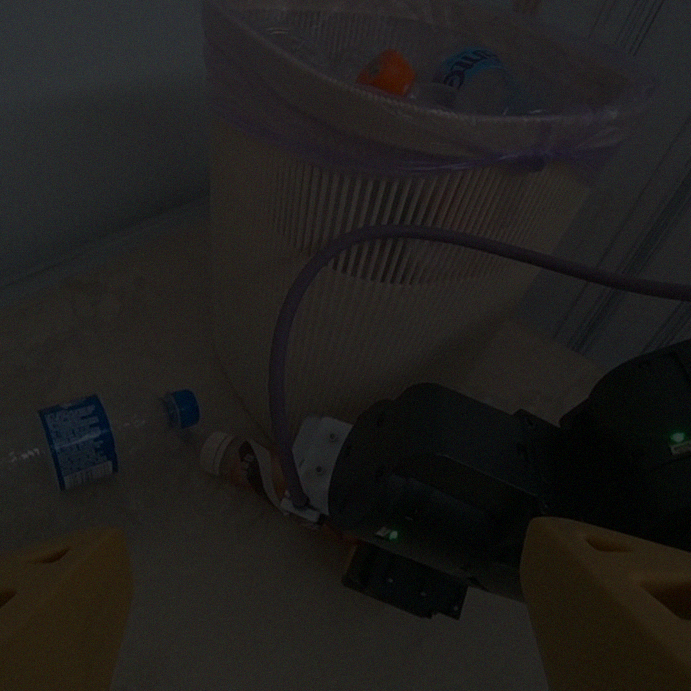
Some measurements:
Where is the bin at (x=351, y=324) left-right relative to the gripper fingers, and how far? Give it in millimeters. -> right: 20
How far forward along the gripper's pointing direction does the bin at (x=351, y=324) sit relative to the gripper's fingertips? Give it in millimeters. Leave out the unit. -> 258
